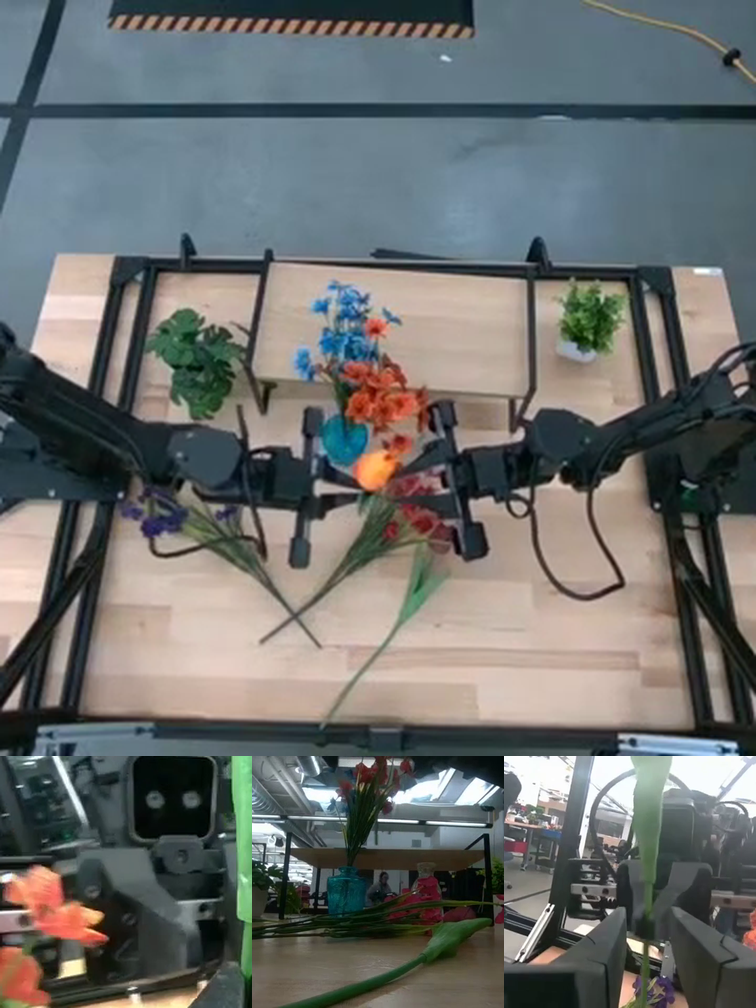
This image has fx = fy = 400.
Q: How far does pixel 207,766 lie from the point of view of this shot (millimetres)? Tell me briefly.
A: Maybe 201 millimeters.
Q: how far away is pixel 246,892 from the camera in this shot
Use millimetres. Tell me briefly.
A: Roughly 92 millimeters.
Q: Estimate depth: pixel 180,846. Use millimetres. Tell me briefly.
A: Roughly 203 millimeters.
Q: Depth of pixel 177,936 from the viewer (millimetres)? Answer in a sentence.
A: I'd estimate 139 millimeters.
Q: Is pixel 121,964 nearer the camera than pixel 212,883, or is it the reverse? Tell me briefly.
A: Pixel 121,964, it seems.
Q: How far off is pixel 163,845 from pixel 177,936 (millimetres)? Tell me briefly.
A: Straight line: 75 millimeters.
